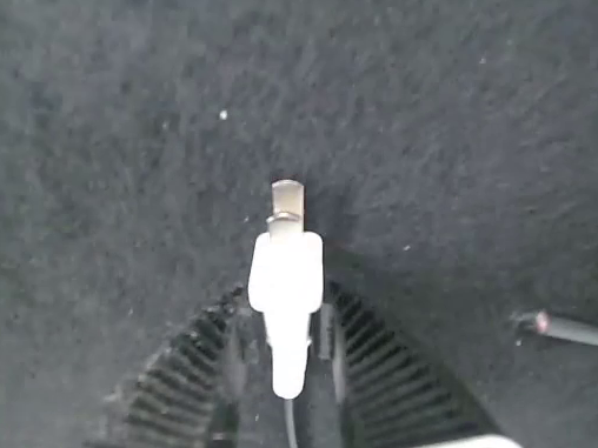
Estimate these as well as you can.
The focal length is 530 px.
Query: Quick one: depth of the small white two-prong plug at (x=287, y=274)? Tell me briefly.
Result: The camera is 11.0 cm from the small white two-prong plug at (x=287, y=274).
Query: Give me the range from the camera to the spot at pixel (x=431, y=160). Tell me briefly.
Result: It's roughly 11.0 cm from the lens.
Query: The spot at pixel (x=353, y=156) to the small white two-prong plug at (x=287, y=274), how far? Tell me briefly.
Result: Best guess: 2.8 cm.
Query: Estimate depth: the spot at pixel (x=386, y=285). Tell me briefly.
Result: About 12.2 cm.
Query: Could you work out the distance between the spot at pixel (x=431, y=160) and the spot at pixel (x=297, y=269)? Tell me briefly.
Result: I'd say 3.6 cm.
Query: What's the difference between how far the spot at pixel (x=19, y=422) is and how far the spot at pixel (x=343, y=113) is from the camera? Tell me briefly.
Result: 3.7 cm.
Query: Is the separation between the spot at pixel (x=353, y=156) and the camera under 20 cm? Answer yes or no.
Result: Yes.
